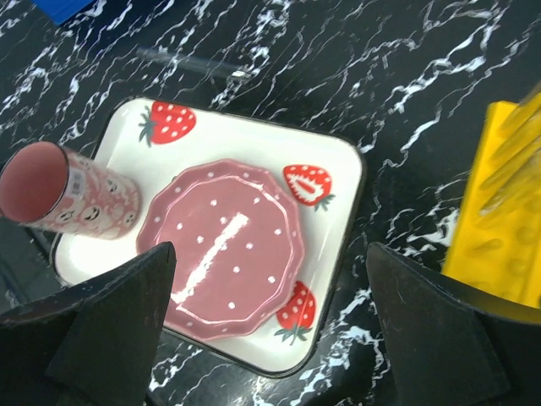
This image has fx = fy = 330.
> Along the camera's axes (x forward, y right, z down), how many millimetres is the cup from the gripper's fingertips in x, in y, and in z? Make each value positive if it lies on that axis's positive side of the fingertips.
(161, -205, -35)
